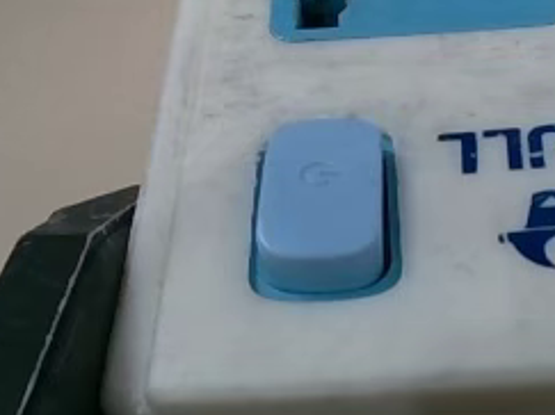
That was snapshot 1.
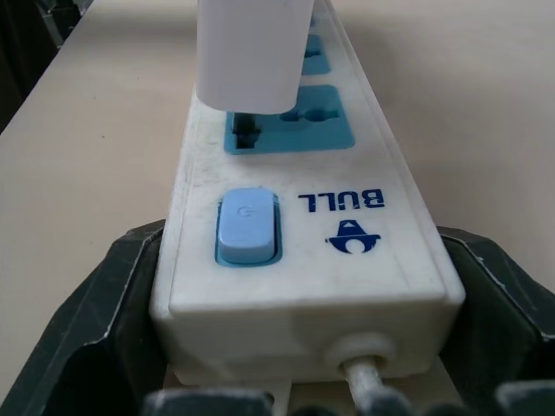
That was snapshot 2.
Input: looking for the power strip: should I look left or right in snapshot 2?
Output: Right.
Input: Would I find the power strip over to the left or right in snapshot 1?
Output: Right.
